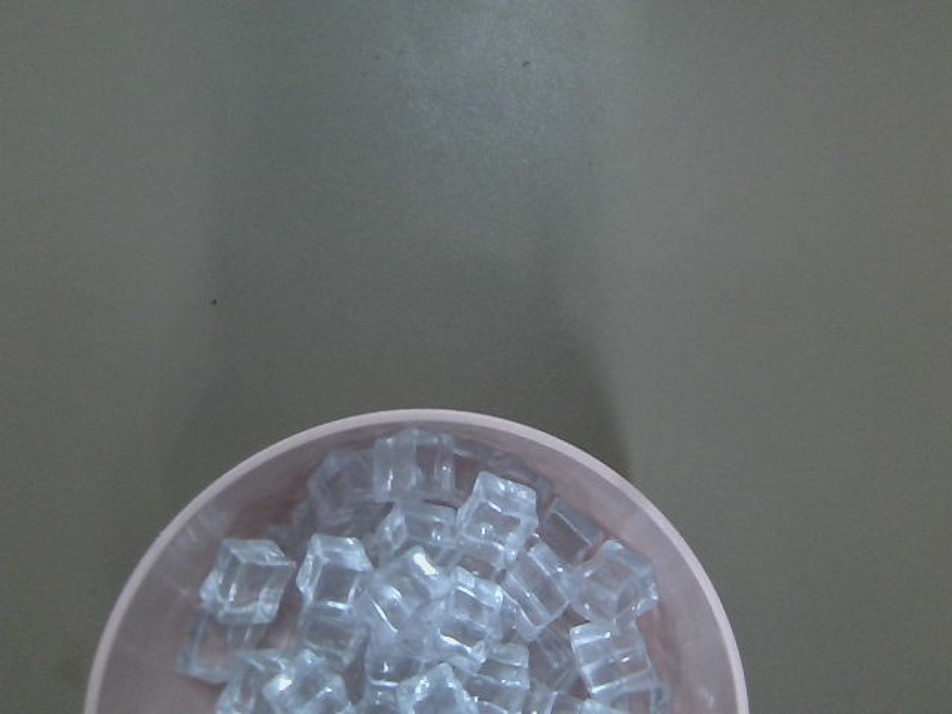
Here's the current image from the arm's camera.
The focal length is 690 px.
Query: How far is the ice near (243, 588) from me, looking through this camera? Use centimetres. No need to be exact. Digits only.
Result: 25
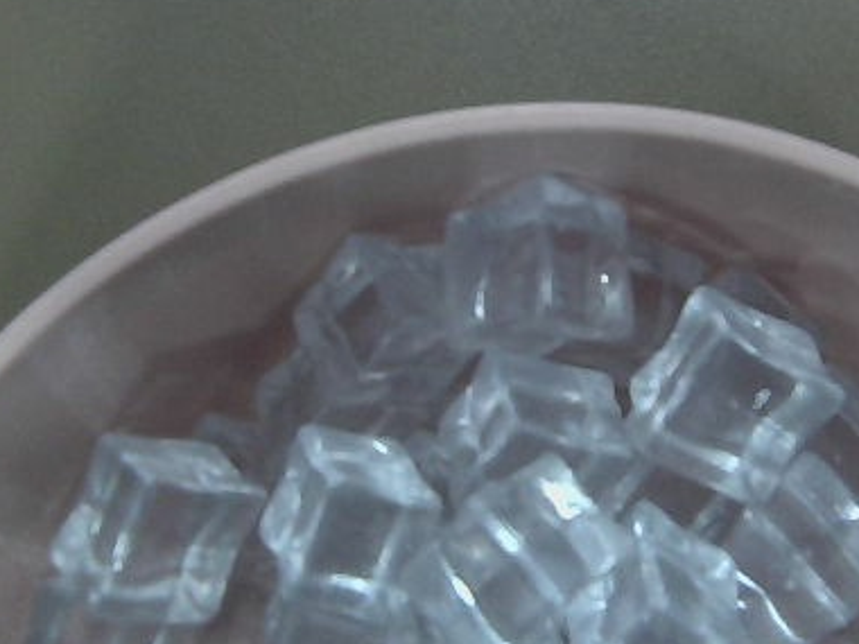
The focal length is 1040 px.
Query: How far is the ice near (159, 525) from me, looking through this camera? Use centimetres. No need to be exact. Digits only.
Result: 17
